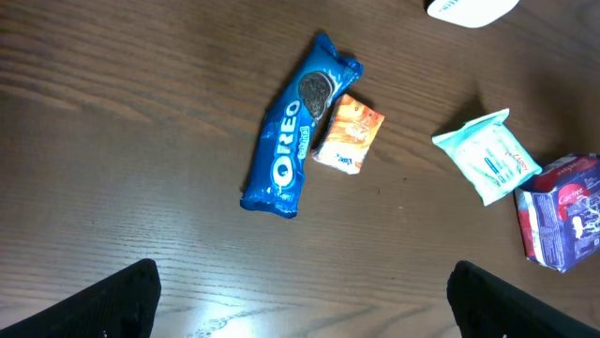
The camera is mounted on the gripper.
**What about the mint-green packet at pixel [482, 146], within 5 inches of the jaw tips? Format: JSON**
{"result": false}

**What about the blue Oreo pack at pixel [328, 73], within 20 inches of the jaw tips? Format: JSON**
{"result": true}

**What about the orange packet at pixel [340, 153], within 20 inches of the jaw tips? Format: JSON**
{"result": true}

